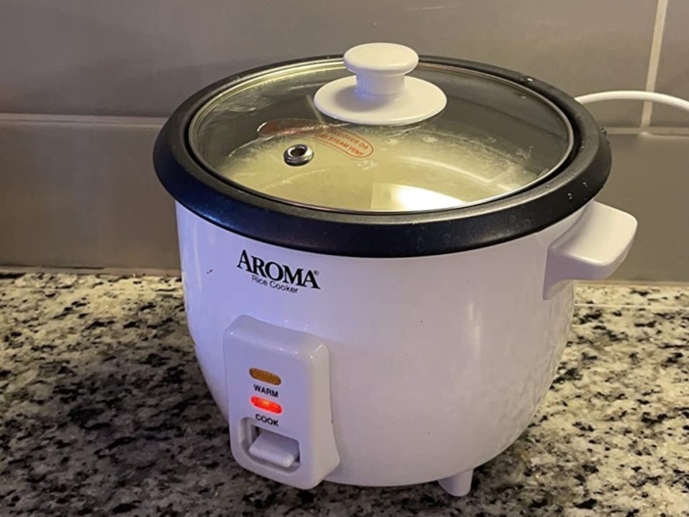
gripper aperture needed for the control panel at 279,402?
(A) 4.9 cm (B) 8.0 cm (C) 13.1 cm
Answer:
(A)
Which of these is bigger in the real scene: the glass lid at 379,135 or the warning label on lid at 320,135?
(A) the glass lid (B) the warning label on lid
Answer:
(A)
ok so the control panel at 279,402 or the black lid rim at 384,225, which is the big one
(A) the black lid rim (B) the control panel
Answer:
(A)
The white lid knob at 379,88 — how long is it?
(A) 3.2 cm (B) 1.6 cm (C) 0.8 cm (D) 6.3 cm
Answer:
(D)
